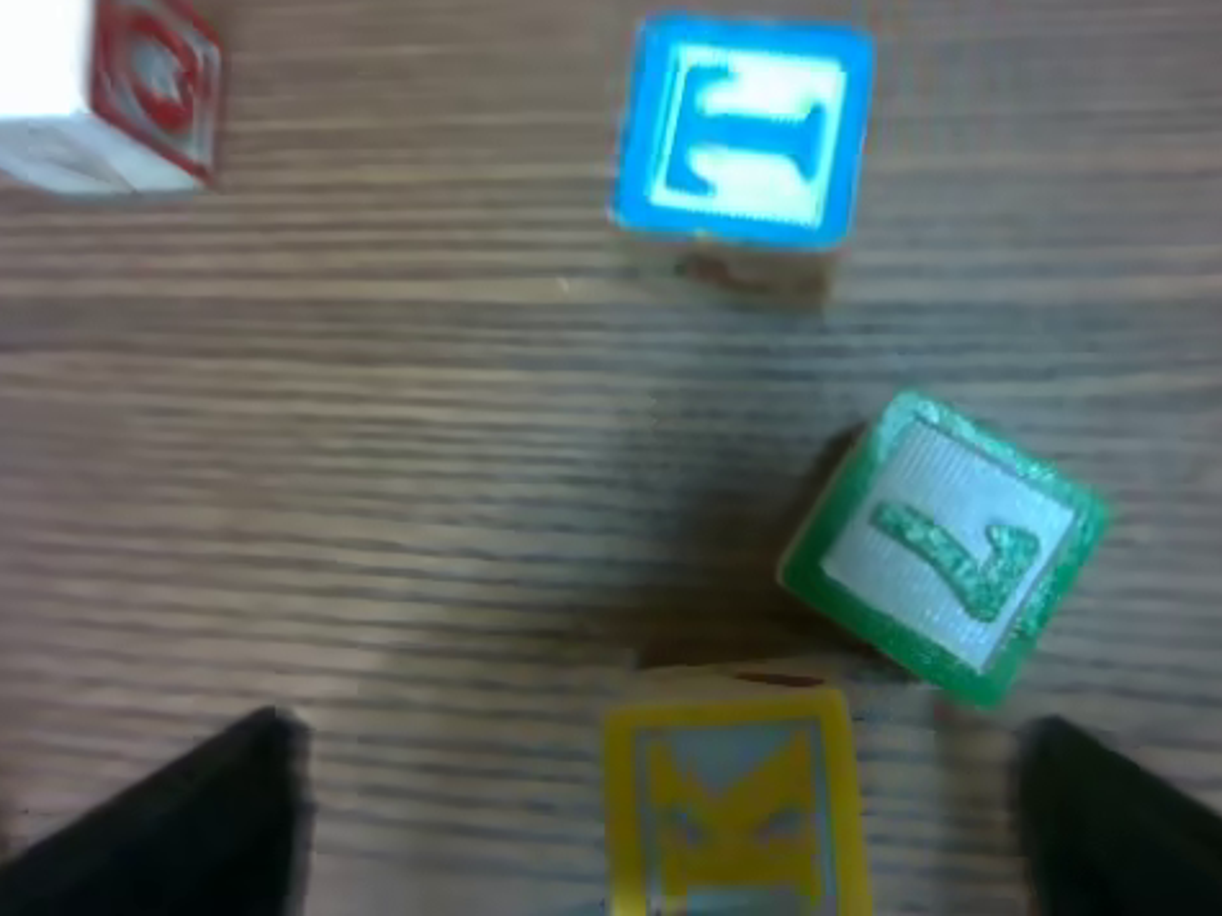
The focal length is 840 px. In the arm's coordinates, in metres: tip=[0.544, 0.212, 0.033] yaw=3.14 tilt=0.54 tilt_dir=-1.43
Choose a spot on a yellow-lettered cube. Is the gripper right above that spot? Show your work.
Yellow-lettered cube: pixel (726, 801)
Spot straight below the gripper: (681, 745)
Gap right in the picture ≈ 0.005 m
Gap up in the picture ≈ -0.006 m
Picture right, in the arm's axes = (cos(yaw), sin(yaw)) = (cos(3.14), sin(3.14)) = (-1.000, 0.002)
Picture up, in the arm's axes = (-sin(yaw), cos(yaw)) = (-0.002, -1.000)
Move = gap right * picture right + gap up * picture up = 0.005 * (-1.000, 0.002) + (-0.006) * (-0.002, -1.000) = (-0.005, 0.006) m
Goal = tip + move = (0.544, 0.212) + (-0.005, 0.006) = (0.539, 0.218) m
Length of the move = sqrt((-0.005)^2 + 0.006^2) = 0.008 m
Lined up (within 0.02 m)? 0.008 < 0.02, so yes
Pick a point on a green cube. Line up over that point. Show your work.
Green cube: pixel (945, 546)
Spot straight below the gripper: (681, 745)
Gap right in the picture ≈ 0.031 m
Gap up in the picture ≈ 0.024 m
Picture right, in the arm's axes = (cos(yaw), sin(yaw)) = (cos(3.14), sin(3.14)) = (-1.000, 0.002)
Picture up, in the arm's axes = (-sin(yaw), cos(yaw)) = (-0.002, -1.000)
Move = gap right * picture right + gap up * picture up = 0.031 * (-1.000, 0.002) + 0.024 * (-0.002, -1.000) = (-0.031, -0.024) m
Goal = tip + move = (0.544, 0.212) + (-0.031, -0.024) = (0.513, 0.188) m
Length of the move = sqrt((-0.031)^2 + (-0.024)^2) = 0.039 m
Already lined up (within 0.02 m)? 0.039 >= 0.02, so no
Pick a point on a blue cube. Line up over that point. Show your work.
Blue cube: pixel (742, 132)
Spot straight below the gripper: (681, 745)
Gap right in the picture ≈ 0.008 m
Gap up in the picture ≈ 0.076 m
Picture right, in the arm's axes = (cos(yaw), sin(yaw)) = (cos(3.14), sin(3.14)) = (-1.000, 0.002)
Picture up, in the arm's axes = (-sin(yaw), cos(yaw)) = (-0.002, -1.000)
Move = gap right * picture right + gap up * picture up = 0.008 * (-1.000, 0.002) + 0.076 * (-0.002, -1.000) = (-0.008, -0.076) m
Goal = tip + move = (0.544, 0.212) + (-0.008, -0.076) = (0.536, 0.136) m
Length of the move = sqrt((-0.008)^2 + (-0.076)^2) = 0.076 m
Already lined up (within 0.02 m)? 0.076 >= 0.02, so no
